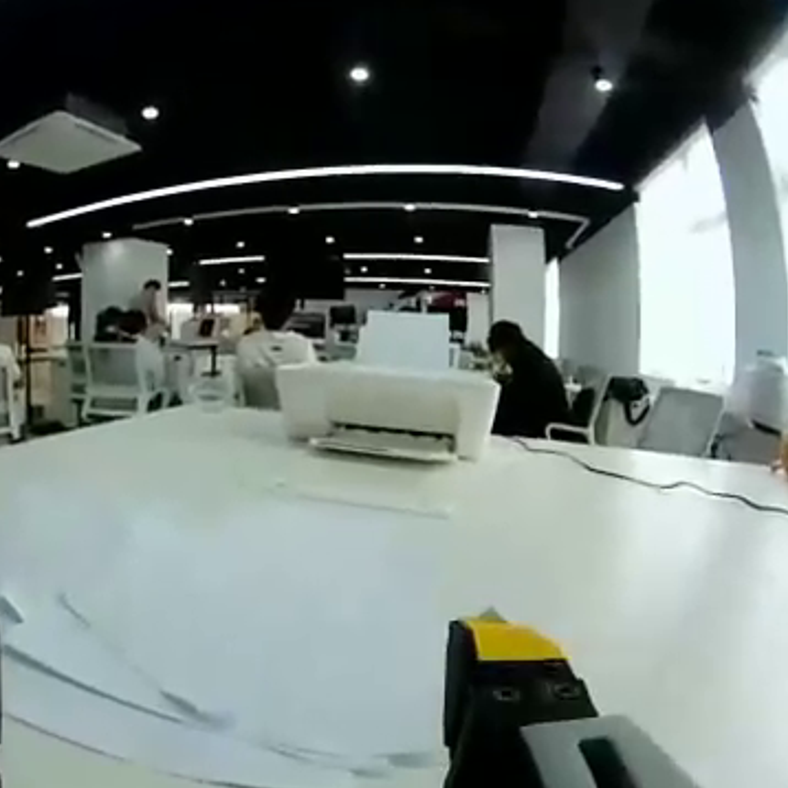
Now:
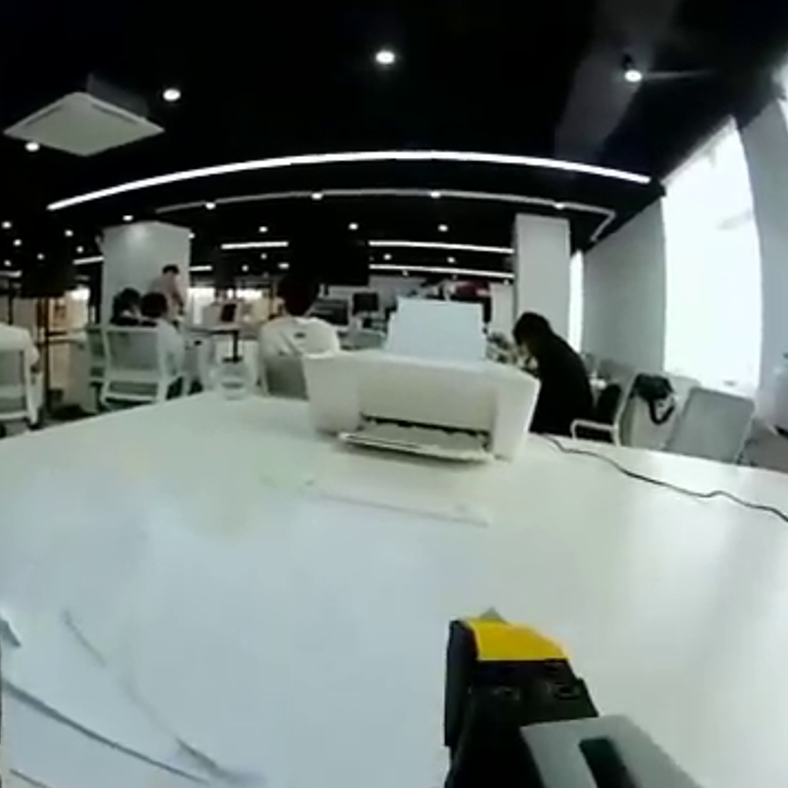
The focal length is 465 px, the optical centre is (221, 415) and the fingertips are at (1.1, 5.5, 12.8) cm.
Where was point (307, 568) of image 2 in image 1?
[278, 556]
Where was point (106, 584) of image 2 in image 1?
[96, 571]
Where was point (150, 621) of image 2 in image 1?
[137, 601]
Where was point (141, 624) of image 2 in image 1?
[129, 603]
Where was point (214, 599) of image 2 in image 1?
[194, 583]
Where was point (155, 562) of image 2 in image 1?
[141, 555]
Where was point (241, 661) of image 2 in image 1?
[218, 630]
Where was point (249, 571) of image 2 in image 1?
[226, 559]
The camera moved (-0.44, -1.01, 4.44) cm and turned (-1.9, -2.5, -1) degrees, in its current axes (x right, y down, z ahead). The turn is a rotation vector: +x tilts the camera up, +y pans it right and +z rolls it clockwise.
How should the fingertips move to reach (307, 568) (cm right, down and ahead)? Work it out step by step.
Same point in image 1: (278, 556)
Lens distortion: too large to triangulate
Depth ~ 36.6 cm
Right of the camera ~ 7.1 cm
Down from the camera ~ 12.7 cm
Offset = (right, down, depth) - fingertips = (7.1, 12.7, 36.6) - (1.1, 5.5, 12.8) = (6.0, 7.2, 23.8) cm
If I closed now, would that point be between the fingertips? no
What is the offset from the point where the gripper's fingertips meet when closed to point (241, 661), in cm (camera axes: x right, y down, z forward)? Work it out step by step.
Same point in image 1: (218, 630)
Lens distortion: too large to triangulate
Depth ~ 25.2 cm
Right of the camera ~ 1.2 cm
Down from the camera ~ 14.8 cm
Offset = (right, down, depth) - fingertips = (1.2, 14.8, 25.2) - (1.1, 5.5, 12.8) = (0.1, 9.3, 12.4) cm
If I closed now, would that point be between the fingertips? no
